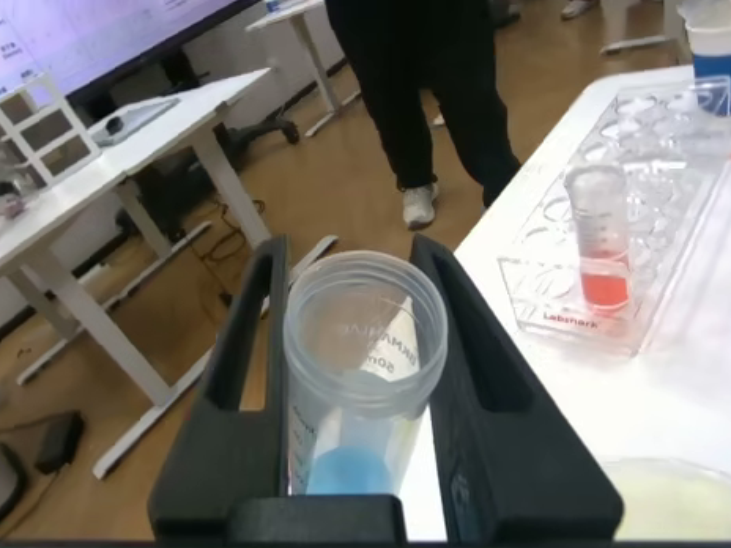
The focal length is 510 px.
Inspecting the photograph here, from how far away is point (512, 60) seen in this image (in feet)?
9.387

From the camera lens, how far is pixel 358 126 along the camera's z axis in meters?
2.920

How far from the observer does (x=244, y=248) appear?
2283 mm

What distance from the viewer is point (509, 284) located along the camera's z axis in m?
0.432

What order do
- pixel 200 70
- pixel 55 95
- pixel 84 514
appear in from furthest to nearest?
pixel 200 70 → pixel 55 95 → pixel 84 514

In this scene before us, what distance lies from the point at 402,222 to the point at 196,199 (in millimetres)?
1561

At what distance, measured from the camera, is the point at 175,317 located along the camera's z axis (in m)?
2.028

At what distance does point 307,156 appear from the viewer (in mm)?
2856

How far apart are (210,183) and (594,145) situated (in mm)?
2830

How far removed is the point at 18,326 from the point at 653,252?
3.062 metres

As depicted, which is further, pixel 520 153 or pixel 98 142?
pixel 520 153

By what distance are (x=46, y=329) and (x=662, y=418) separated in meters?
2.748

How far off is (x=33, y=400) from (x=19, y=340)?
26.72 inches

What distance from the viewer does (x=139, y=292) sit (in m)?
2.331

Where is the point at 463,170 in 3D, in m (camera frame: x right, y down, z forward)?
(0.387, -0.413, 2.092)

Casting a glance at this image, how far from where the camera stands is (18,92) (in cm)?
142.3

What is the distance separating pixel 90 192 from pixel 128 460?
806 millimetres

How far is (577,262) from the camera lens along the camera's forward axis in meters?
0.329

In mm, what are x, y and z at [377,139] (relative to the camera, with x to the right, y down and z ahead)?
(55, -701, 2673)

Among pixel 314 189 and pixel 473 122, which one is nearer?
pixel 473 122

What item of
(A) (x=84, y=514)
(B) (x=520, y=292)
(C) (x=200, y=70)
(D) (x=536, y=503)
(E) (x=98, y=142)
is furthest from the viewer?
(C) (x=200, y=70)

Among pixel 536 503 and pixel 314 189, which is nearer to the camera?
pixel 536 503

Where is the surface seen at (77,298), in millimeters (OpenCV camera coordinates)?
(-795, 68, 1326)
